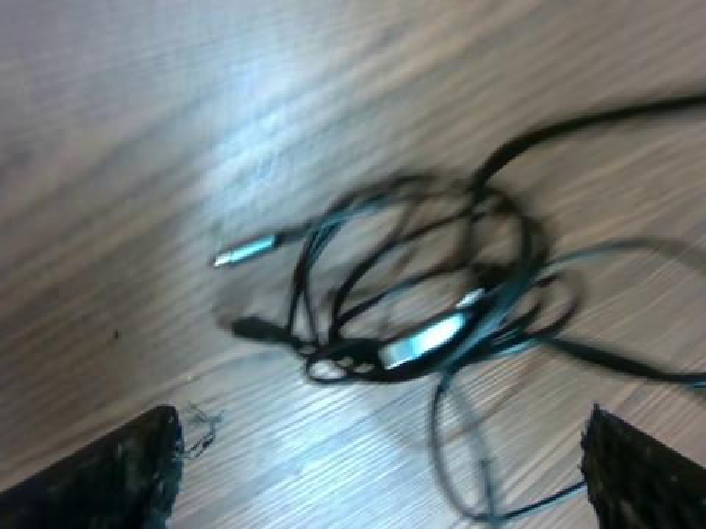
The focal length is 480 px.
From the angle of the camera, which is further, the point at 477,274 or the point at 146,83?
the point at 477,274

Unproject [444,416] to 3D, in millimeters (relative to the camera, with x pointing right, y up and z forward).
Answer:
(57, -94, 292)

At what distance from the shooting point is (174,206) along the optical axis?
0.745 ft

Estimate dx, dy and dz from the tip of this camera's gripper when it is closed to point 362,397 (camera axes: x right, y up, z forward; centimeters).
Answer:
(-0.1, -4.2, 17.7)

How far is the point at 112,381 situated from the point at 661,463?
0.229 m

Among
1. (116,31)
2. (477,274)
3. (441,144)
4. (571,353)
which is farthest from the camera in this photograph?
(571,353)

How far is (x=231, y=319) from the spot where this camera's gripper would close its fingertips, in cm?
16.3

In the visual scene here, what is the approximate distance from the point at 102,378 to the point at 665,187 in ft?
1.193

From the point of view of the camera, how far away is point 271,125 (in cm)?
23.4

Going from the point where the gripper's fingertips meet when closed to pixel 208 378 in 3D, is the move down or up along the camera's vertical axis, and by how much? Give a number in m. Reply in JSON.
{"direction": "down", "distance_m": 0.023}

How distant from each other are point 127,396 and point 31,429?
0.040 meters

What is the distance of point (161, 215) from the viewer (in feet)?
0.742

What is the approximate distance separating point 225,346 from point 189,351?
0.017m

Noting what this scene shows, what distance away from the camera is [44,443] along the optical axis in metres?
0.227

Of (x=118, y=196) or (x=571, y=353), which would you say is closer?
(x=118, y=196)

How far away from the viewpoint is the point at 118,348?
0.229 metres

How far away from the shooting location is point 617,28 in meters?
0.286

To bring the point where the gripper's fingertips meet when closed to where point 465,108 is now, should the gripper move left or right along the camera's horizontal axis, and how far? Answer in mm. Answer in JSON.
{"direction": "right", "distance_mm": 57}

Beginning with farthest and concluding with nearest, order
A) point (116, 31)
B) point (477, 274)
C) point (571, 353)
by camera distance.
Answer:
1. point (571, 353)
2. point (477, 274)
3. point (116, 31)

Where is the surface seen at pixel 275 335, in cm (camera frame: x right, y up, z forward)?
(-3.9, -3.7, 25.1)

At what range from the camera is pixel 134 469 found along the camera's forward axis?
3.15 inches

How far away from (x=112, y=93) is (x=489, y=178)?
194mm

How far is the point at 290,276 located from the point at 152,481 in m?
0.166

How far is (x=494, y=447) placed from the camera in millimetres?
307

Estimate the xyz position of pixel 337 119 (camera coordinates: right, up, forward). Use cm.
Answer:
(-0.7, 7.3, 24.3)

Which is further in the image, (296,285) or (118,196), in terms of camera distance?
(296,285)

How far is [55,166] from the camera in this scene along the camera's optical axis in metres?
0.211
